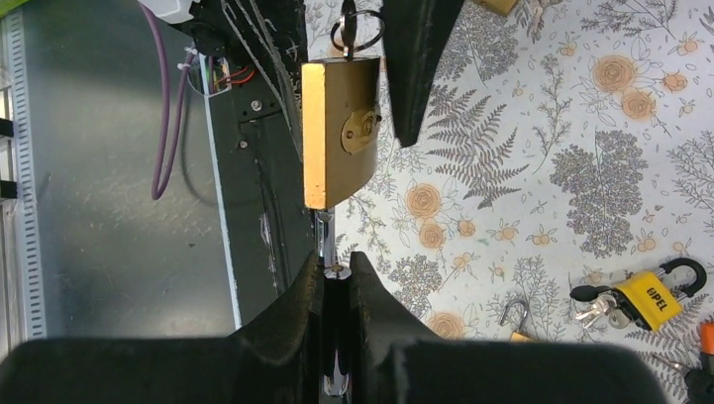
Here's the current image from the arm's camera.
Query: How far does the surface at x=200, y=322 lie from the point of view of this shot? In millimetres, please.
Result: 563 millimetres or so.
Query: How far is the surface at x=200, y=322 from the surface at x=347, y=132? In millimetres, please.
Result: Roughly 493 millimetres.
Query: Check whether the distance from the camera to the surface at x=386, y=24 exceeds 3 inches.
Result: yes
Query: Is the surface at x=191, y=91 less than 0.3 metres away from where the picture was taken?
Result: no
